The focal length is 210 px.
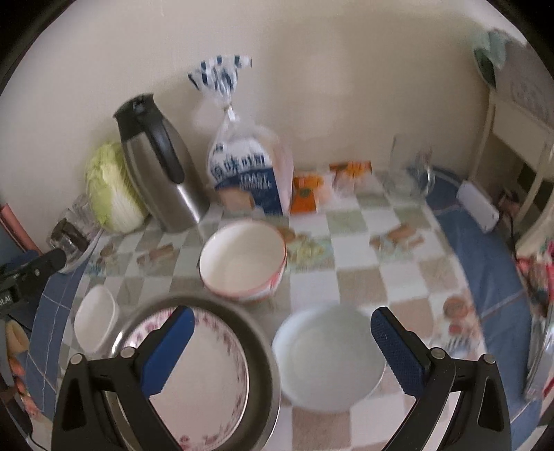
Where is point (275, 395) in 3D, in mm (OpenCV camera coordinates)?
(-5, 137, 159)

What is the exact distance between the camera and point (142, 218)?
41.9cm

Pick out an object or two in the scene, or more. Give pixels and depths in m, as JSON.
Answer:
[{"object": "blue label", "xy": [248, 173], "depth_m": 0.318}]

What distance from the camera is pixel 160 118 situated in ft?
0.765

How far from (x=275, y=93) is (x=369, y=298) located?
402 millimetres

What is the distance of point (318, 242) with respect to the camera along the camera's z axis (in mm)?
340

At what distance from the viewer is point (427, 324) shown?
22.5 cm

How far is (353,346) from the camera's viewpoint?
0.204m

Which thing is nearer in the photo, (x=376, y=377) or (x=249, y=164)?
(x=376, y=377)

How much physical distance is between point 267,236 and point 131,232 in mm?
378

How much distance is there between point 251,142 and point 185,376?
0.343 m

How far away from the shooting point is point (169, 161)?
10.43 inches

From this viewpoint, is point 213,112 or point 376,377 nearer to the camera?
point 376,377

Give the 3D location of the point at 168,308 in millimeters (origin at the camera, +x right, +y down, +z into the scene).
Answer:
(-148, 83, 243)

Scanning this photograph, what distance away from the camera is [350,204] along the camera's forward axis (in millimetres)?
386

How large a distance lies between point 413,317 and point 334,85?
1.410 feet

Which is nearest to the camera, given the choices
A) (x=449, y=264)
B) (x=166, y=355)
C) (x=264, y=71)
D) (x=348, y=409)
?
(x=166, y=355)

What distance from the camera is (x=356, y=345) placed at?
20.3cm
